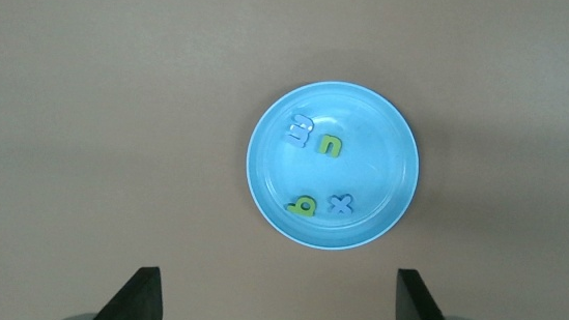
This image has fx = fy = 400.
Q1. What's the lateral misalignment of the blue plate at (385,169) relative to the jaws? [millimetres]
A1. 109 millimetres right.

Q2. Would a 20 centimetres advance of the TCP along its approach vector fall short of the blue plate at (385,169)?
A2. Yes.

